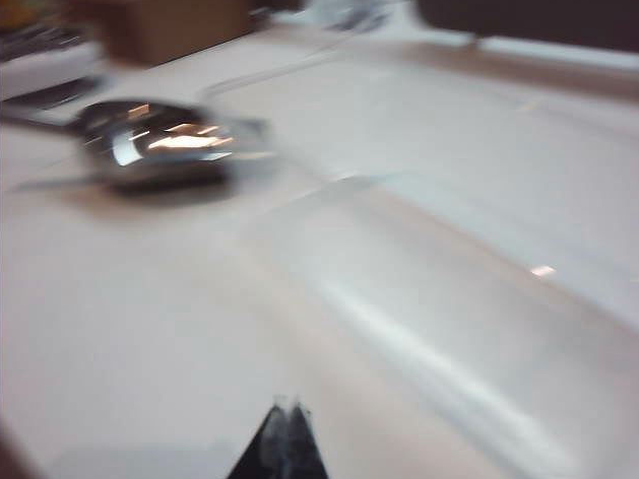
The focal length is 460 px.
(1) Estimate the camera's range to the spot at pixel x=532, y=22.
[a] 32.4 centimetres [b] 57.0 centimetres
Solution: b
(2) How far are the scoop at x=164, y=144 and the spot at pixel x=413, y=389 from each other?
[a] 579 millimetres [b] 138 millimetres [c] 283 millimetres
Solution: c
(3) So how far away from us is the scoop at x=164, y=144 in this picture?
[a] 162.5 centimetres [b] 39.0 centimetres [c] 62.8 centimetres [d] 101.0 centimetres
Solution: b
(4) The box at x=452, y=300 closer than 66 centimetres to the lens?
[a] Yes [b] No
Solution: a
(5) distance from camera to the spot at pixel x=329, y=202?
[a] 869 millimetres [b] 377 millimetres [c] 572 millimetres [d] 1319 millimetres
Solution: b
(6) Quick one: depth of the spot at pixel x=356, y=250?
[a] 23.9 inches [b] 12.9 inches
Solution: b
